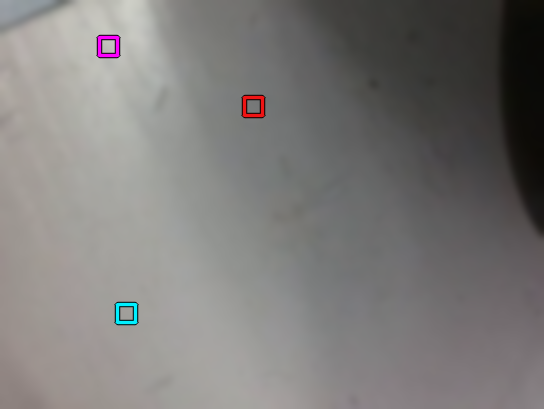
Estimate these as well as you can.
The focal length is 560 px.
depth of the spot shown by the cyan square 9.2 centimetres
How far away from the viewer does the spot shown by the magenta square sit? 9.3 centimetres
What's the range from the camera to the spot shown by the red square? 9.2 centimetres
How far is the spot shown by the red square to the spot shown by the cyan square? 4.1 centimetres
